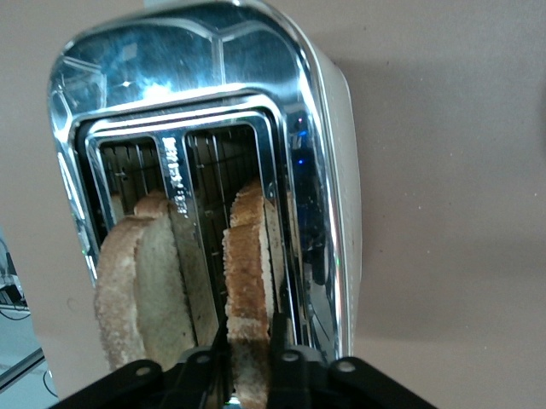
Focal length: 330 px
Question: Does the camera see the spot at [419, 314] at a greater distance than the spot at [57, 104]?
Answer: yes

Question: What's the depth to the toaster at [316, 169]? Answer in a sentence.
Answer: The camera depth at the toaster at [316, 169] is 145 mm.

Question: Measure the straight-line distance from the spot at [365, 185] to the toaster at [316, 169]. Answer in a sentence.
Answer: The spot at [365, 185] and the toaster at [316, 169] are 187 mm apart.

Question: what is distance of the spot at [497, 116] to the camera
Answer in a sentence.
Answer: The distance between the camera and the spot at [497, 116] comes out to 275 mm.

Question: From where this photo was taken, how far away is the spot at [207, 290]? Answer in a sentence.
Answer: The depth of the spot at [207, 290] is 184 mm.

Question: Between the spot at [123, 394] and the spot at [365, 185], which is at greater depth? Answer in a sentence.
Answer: Between the spot at [123, 394] and the spot at [365, 185], the object deeper in the scene is the spot at [365, 185].

